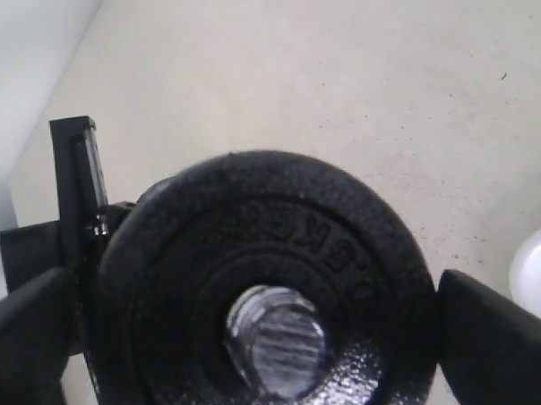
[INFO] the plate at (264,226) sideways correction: 3 mm right
